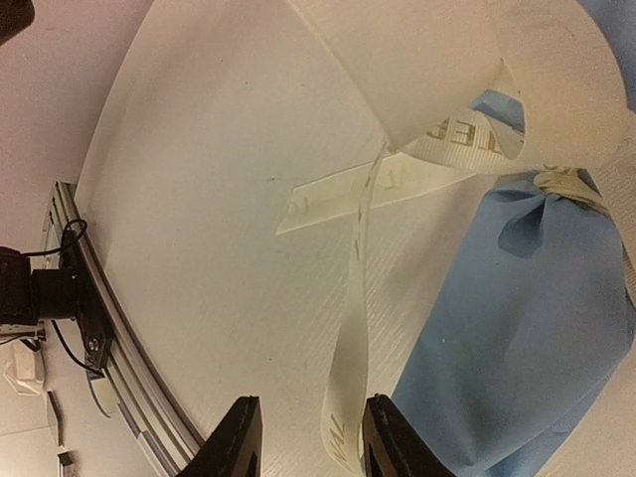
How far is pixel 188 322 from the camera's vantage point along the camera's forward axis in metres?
0.255

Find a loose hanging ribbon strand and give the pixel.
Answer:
(350, 388)

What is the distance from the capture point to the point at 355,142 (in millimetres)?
180

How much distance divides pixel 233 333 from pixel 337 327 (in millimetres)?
83

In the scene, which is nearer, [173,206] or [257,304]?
[257,304]

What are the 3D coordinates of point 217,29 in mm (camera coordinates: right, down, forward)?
(-84, -187, 259)

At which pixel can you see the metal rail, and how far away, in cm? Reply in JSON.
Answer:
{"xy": [133, 355], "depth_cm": 29.3}

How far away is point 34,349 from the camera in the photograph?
51.6 centimetres

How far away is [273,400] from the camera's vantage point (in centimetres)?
20.4

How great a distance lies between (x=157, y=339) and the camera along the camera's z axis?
0.283 m

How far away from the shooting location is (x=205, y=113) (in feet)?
0.839

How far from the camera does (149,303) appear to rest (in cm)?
29.1

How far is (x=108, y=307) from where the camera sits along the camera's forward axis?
32.5 cm

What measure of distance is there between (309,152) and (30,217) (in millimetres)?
511

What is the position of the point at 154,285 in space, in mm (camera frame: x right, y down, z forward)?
(-141, 42, 286)

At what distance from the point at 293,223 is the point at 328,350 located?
76 mm

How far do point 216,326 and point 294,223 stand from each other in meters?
0.100

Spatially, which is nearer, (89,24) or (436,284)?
(436,284)
